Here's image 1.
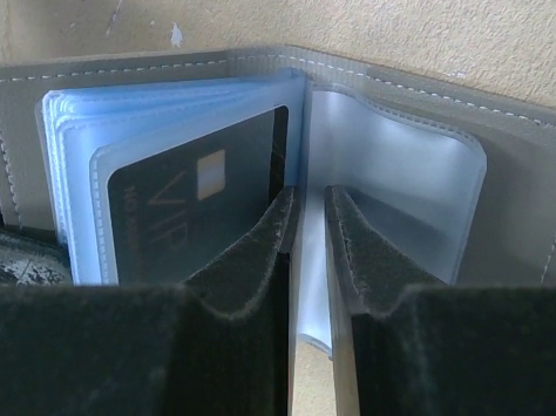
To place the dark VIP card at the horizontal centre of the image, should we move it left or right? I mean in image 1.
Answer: right
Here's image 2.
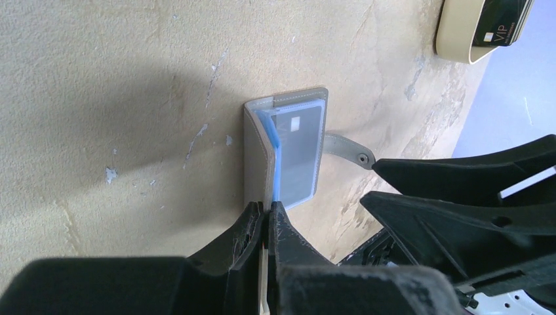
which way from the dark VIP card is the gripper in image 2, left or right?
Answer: left
